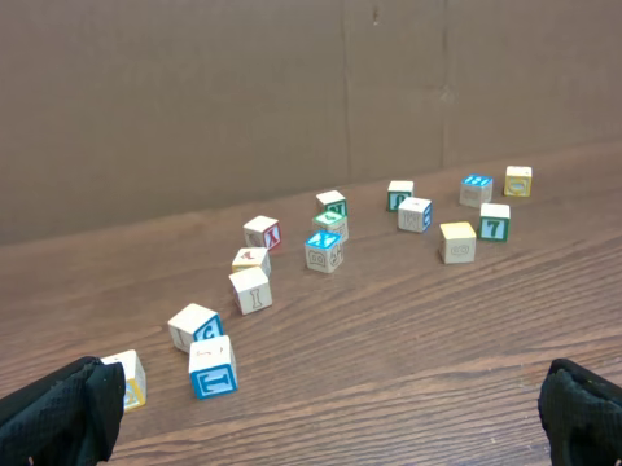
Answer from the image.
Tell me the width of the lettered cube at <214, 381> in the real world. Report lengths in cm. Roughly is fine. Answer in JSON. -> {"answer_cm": 3}
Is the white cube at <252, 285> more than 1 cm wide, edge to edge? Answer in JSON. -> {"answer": true}
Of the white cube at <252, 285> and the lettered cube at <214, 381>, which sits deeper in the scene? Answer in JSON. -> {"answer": "white cube"}
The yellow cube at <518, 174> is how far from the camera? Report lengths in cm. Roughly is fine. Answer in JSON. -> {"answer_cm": 54}
